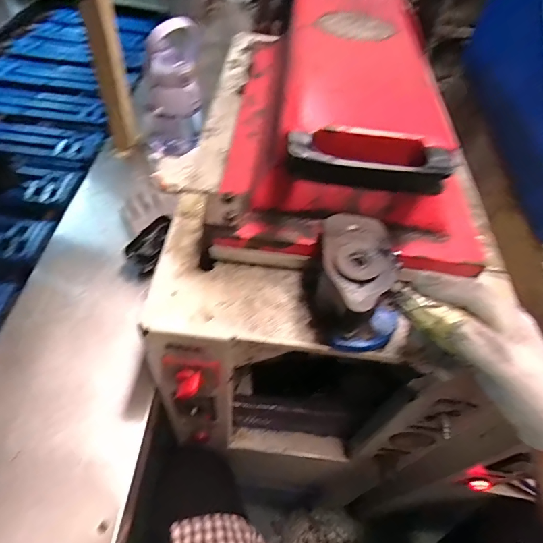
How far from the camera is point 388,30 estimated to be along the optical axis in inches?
21.70

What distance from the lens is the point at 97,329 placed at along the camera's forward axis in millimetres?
543

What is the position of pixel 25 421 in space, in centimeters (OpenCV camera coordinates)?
(-29.8, 18.3, 44.6)

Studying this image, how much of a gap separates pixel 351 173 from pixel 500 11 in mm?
588

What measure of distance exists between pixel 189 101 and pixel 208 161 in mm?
270

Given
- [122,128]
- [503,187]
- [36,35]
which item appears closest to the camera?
[503,187]

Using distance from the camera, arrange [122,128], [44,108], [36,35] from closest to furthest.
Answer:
[122,128] < [44,108] < [36,35]

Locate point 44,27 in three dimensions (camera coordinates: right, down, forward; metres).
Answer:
(-0.683, -0.728, 1.175)

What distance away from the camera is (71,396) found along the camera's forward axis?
0.482 metres

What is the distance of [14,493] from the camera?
396 mm

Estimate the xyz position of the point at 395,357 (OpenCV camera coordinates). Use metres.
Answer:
(0.119, 0.084, 0.375)

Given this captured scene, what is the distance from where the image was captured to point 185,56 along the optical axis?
715mm

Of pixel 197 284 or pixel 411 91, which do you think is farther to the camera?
pixel 411 91

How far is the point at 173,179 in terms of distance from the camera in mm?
748

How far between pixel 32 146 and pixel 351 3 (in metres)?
0.679

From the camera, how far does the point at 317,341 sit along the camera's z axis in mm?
376

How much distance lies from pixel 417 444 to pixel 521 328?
1.043 ft

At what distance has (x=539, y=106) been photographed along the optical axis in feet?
1.822

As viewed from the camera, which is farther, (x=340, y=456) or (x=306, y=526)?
(x=306, y=526)

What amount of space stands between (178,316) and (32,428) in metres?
0.252

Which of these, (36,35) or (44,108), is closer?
(44,108)

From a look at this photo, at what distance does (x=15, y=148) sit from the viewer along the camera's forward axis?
0.814 metres

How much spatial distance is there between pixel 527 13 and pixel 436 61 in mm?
1465
